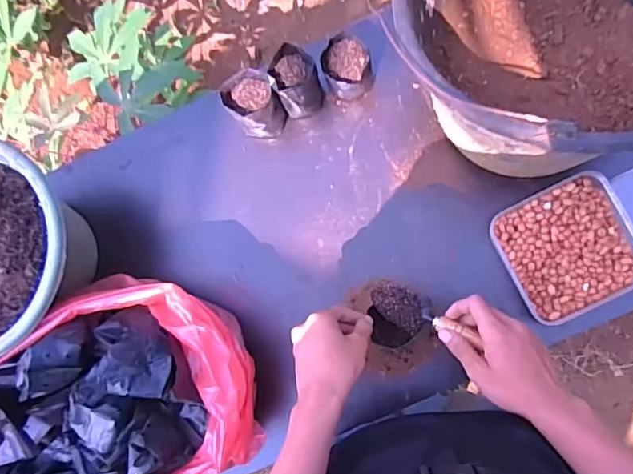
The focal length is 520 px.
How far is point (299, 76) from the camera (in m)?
0.64
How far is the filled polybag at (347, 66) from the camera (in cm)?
67.1
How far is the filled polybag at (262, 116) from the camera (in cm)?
67.0
